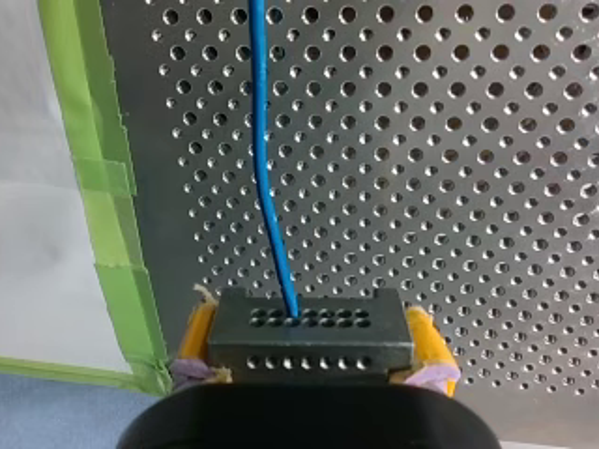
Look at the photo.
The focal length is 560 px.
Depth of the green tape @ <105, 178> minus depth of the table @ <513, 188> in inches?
The green tape @ <105, 178> sits deeper in the scene than the table @ <513, 188>, by 2.0 inches.
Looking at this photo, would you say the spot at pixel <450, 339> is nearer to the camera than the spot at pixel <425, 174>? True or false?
False.
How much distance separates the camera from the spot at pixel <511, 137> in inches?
The spot at pixel <511, 137> sits 12.6 inches from the camera.
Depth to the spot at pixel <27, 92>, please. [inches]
In this image, the depth of the spot at pixel <27, 92> is roughly 14.6 inches.
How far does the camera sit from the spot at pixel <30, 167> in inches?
The estimated depth of the spot at pixel <30, 167> from the camera is 15.9 inches.
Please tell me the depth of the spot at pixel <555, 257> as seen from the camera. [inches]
In camera coordinates, the spot at pixel <555, 257> has a depth of 14.2 inches.
